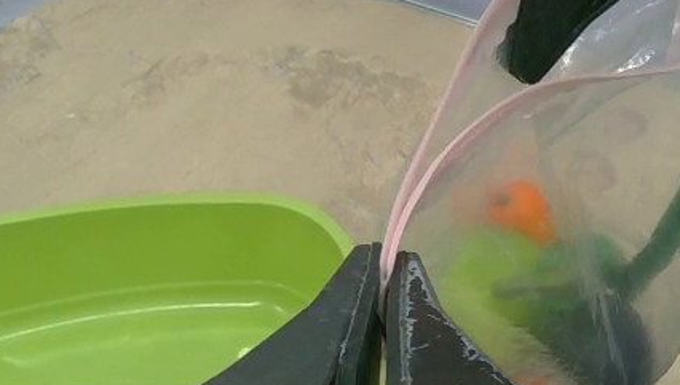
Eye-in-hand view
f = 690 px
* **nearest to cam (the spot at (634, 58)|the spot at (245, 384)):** spot at (245, 384)
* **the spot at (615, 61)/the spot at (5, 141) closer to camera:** spot at (615, 61)
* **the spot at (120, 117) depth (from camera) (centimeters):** 59
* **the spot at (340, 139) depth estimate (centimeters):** 57
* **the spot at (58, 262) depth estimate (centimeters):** 43
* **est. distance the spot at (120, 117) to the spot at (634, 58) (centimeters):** 47
